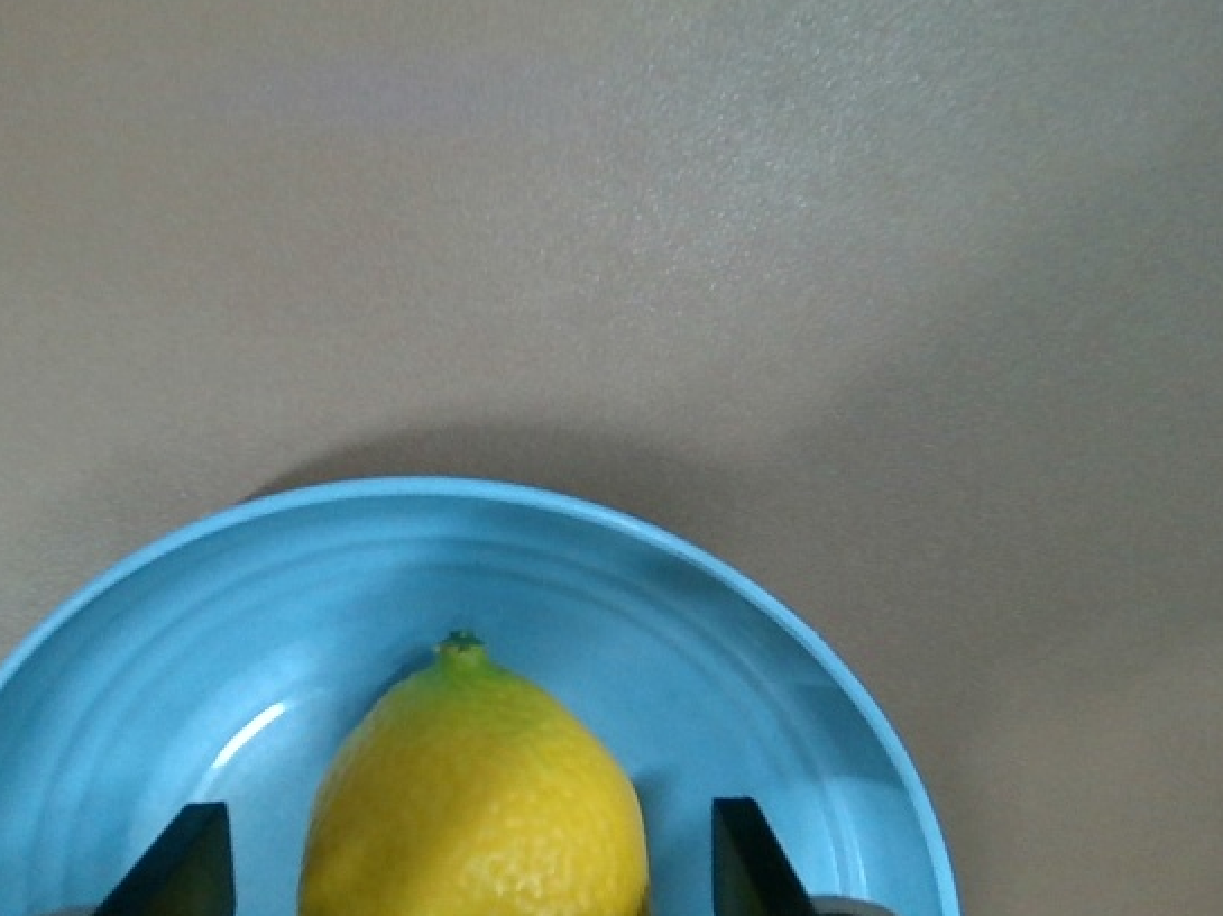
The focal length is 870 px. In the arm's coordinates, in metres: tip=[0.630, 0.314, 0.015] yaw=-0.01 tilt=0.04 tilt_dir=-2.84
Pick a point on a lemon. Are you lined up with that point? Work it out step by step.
Lemon: at (476, 876)
Going straight down, the gripper lands at: (473, 816)
Gap right in the image ≈ 0.004 m
Gap up in the image ≈ 0.012 m (measured parallel to the ground, though from here the point appears below the landing spot)
Image right, in the arm's axes = (cos(yaw), sin(yaw)) = (cos(-0.01), sin(-0.01)) = (1.000, -0.010)
Image up, in the arm's axes = (-sin(yaw), cos(yaw)) = (0.010, 1.000)
Move = gap right × image right + gap up × image up = 0.004 × (1.000, -0.010) + 0.012 × (0.010, 1.000) = (0.004, 0.012) m
Goal = tip + move = (0.630, 0.314) + (0.004, 0.012) = (0.634, 0.326) m
Length of the move = √(0.004² + 0.012²) = 0.013 m
Lined up (within 0.02 m)? 0.013 < 0.02, so yes
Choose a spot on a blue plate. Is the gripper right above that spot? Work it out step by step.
Blue plate: at (207, 674)
Going straight down, the gripper lands at: (473, 816)
Gap right in the image ≈ -0.052 m
Gap up in the image ≈ 0.025 m
Image right, in the arm's axes = (cos(yaw), sin(yaw)) = (cos(-0.01), sin(-0.01)) = (1.000, -0.010)
Image up, in the arm's axes = (-sin(yaw), cos(yaw)) = (0.010, 1.000)
Move = gap right × image right + gap up × image up = -0.052 × (1.000, -0.010) + 0.025 × (0.010, 1.000) = (-0.052, 0.026) m
Goal = tip + move = (0.630, 0.314) + (-0.052, 0.026) = (0.578, 0.340) m
Length of the move = √((-0.052)² + 0.026²) = 0.058 m
Lined up (within 0.02 m)? 0.058 ≥ 0.02, so no
